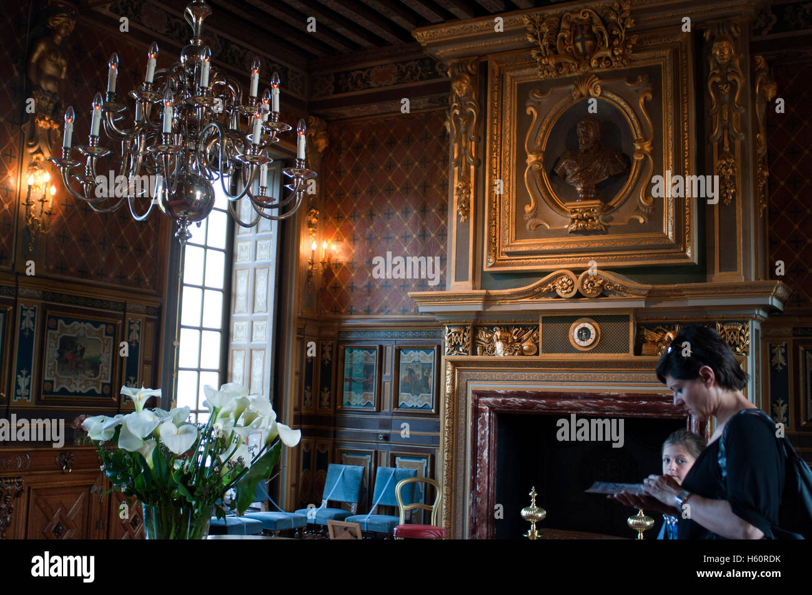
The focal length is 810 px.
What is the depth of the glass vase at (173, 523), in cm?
217.6
